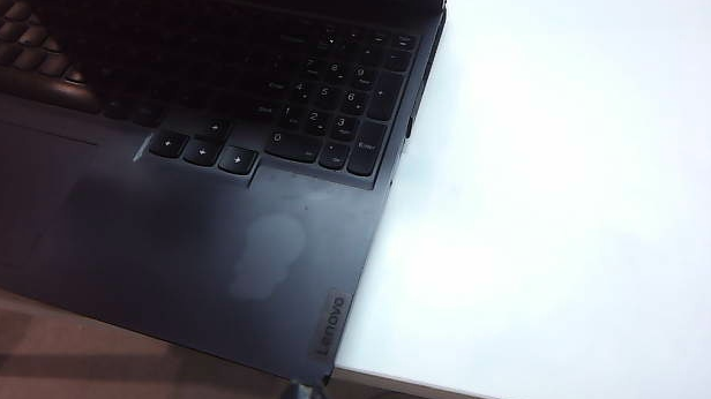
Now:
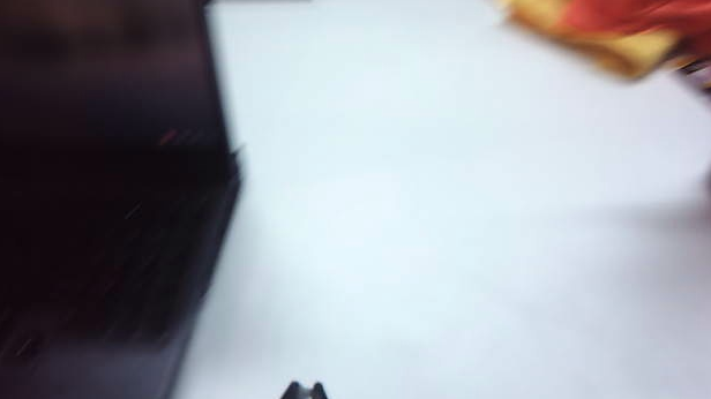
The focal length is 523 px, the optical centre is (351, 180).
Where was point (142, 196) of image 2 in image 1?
[344, 21]
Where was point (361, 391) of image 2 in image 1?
[571, 272]
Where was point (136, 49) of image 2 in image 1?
out of view
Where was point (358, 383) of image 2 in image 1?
[568, 263]
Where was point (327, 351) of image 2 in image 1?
[535, 223]
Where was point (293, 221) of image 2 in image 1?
[502, 74]
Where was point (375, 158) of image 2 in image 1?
[606, 11]
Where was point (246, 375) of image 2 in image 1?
[447, 229]
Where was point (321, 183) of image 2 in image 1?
[537, 33]
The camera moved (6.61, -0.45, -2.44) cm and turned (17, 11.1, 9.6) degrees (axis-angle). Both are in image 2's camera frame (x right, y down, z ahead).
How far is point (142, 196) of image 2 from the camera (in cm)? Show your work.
Match in image 1: (344, 21)
Lens distortion: small
Without the rotation = (344, 21) rotated by (-17, -11.1, -9.6) degrees = (230, 190)
Disparity in x = 230 - 142 = 88 px
Pixels from centre = 230 - 351 = -121 px
Depth = (focal length * move right - pixels from centre * move ahead) / disparity = (523 * 6.61 - (-121) * (-2.44)) / 88 = (3457.03 - 295.24) / 88 = 3161.79 / 88 = 35.9 cm
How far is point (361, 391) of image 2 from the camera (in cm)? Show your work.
Match in image 1: (571, 272)
Lens distortion: small
Without the rotation = (571, 272) rotated by (-17, -11.1, -9.6) degrees = (499, 401)
Disparity in x = 499 - 361 = 138 px
Pixels from centre = 499 - 351 = 148 px
Depth = (focal length * move right - pixels from centre * move ahead) / disparity = (523 * 6.61 - 148 * (-2.44)) / 138 = (3457.03 - (-361.12)) / 138 = 3818.15 / 138 = 27.7 cm
